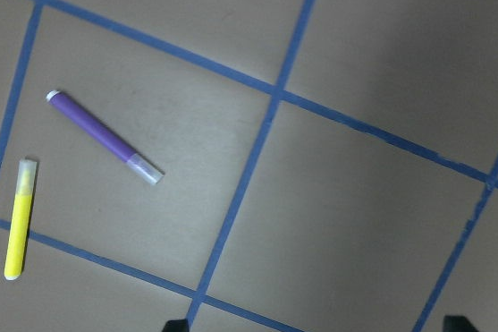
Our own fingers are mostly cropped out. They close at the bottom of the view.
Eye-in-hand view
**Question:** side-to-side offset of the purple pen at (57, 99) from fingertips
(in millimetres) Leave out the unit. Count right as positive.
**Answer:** -233

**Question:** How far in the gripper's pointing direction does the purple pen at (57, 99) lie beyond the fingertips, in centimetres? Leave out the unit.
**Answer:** 25.6

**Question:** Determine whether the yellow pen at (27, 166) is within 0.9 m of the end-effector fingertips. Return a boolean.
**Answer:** true

